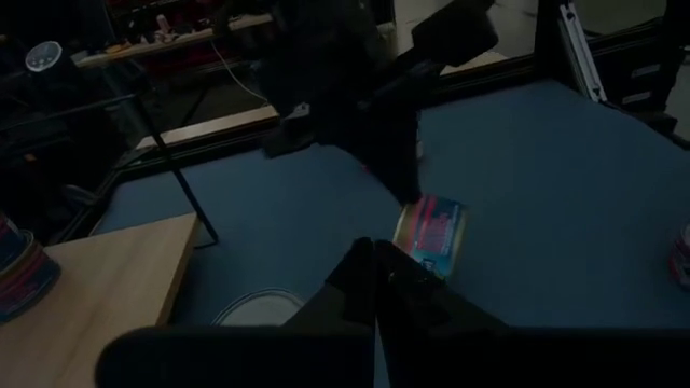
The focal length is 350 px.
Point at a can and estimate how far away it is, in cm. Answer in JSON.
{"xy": [432, 221], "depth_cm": 24.9}
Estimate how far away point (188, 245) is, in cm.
34.6
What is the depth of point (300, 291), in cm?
32.3
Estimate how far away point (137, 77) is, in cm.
334.9
